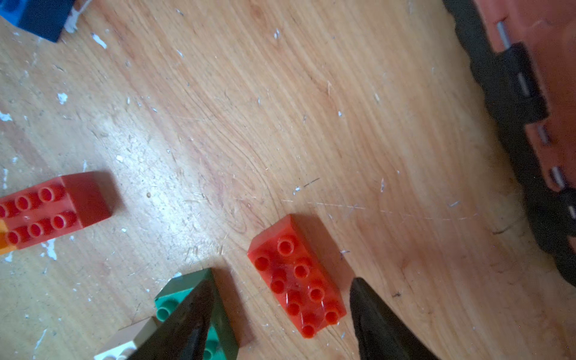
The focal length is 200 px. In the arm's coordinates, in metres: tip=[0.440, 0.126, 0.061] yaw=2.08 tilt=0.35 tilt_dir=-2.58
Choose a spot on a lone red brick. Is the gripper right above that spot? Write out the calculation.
Lone red brick: at (297, 277)
Where the gripper would land: (284, 262)
Offset right in the picture ≈ 0.008 m
Offset up in the picture ≈ -0.007 m
Picture right, in the arm's axes = (cos(yaw), sin(yaw)) = (cos(2.08), sin(2.08)) = (-0.487, 0.873)
Picture up, in the arm's axes = (-sin(yaw), cos(yaw)) = (-0.873, -0.487)
Move = offset right × picture right + offset up × picture up = 0.008 × (-0.487, 0.873) + (-0.007) × (-0.873, -0.487) = (0.002, 0.010) m
New position = tip + move = (0.440, 0.126) + (0.002, 0.010) = (0.442, 0.136) m
Distance to move = √(0.002² + 0.010²) = 0.010 m
Lined up (within 0.02 m)? 0.010 < 0.02, so yes
